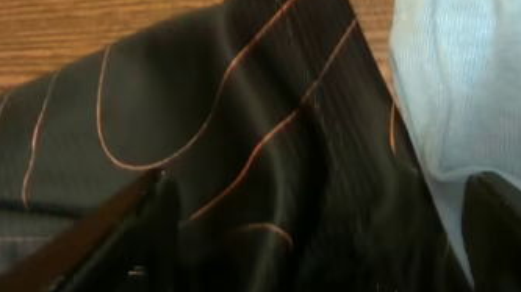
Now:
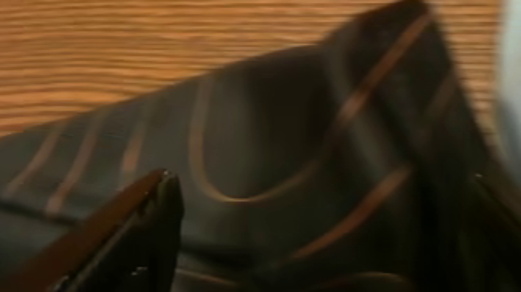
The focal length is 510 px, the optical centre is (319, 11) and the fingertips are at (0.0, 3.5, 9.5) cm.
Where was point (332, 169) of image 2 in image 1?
[223, 128]
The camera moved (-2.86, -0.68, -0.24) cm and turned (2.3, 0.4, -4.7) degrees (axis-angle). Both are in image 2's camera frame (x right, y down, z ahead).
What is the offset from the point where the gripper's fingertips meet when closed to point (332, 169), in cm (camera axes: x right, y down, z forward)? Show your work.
Same point in image 1: (223, 128)
Lens distortion: small
Without the rotation = (223, 128) rotated by (-2.3, -0.4, 4.7) degrees = (208, 141)
Disparity in x = 208 - 332 = -124 px
Pixels from centre = 208 - 319 = -111 px
Depth = (focal length * move right - pixels from centre * move ahead) / disparity = (510 * (-2.86) - (-111) * (-0.24)) / (-124) = (-1458.6 - 26.64) / (-124) = -1485.24 / (-124) = 12.0 cm
Right of the camera = (x - centre x) * depth / focal length = (332 - 319) * 12.0 / 510 = 0.3 cm
Down from the camera = (y - centre y) * depth / focal length = (169 - 11) * 12.0 / 510 = 3.7 cm
Offset = (right, down, depth) - fingertips = (0.3, 3.7, 12.0) - (0.0, 3.5, 9.5) = (0.3, 0.2, 2.5) cm
Between the fingers? no
